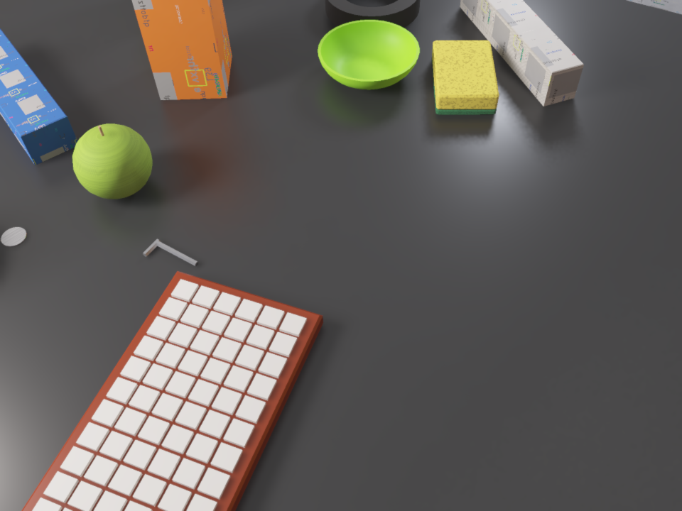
1. Looking at this photo, would you say the bowl near (368,54) is nearer to the camera than the coin near (13,237)?
no
2. Quick one: depth of pixel (50,78)?
77.0 centimetres
3. What's the front-to-back distance from pixel (511,487) to pixel (435,64), relative to the camera?
25.0 centimetres
